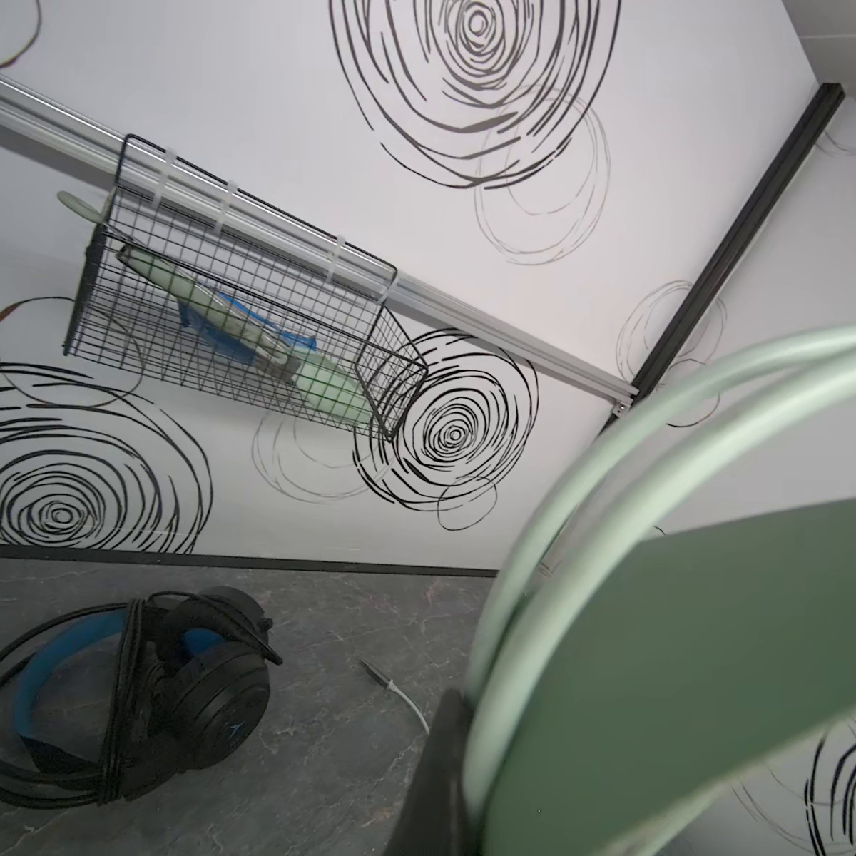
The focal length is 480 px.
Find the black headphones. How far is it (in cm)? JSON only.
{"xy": [193, 688], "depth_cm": 40.8}
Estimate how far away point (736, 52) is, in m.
0.64
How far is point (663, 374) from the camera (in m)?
0.88
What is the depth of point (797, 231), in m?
0.75
